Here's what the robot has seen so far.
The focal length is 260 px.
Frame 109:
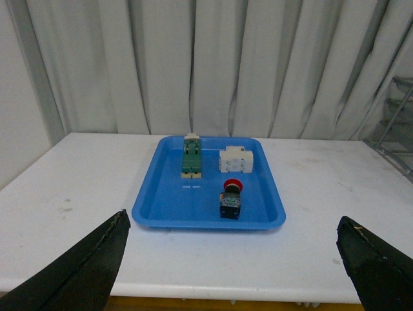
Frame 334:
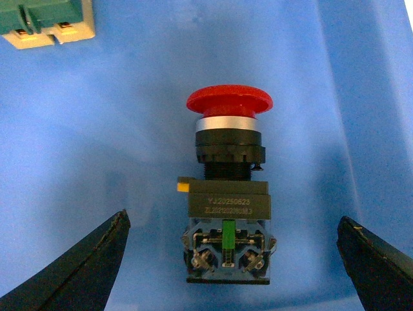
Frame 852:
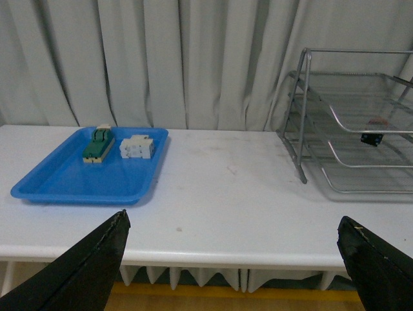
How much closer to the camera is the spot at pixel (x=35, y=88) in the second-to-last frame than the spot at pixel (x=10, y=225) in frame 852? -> 313 mm
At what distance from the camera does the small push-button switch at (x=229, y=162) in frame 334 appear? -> approx. 103 mm
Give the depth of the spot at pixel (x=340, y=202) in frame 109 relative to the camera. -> approx. 526 mm
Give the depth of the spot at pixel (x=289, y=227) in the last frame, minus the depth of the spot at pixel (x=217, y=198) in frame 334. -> 361 mm
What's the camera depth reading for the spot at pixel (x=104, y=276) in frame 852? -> approx. 82 mm
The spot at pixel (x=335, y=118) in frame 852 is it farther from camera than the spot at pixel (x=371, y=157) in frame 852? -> nope
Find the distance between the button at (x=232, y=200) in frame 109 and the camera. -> approx. 465 mm
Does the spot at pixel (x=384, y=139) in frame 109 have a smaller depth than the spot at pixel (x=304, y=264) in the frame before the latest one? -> nope
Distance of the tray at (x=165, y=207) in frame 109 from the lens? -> approx. 498 mm
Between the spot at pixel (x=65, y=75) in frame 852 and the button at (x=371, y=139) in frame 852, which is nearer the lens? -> the button at (x=371, y=139) in frame 852
